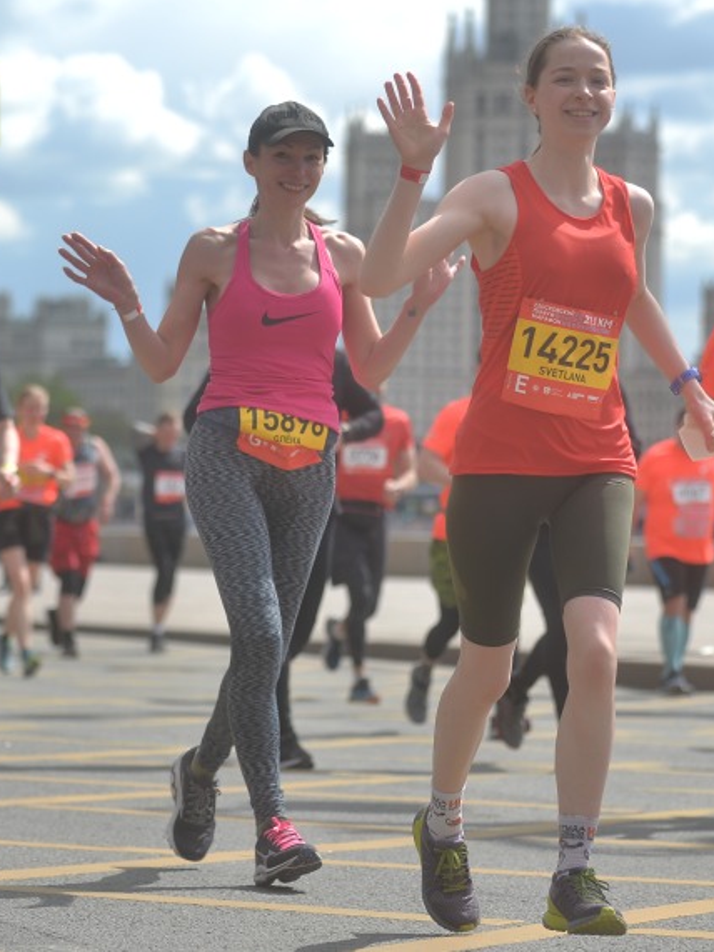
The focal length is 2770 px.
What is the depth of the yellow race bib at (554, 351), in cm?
630.1
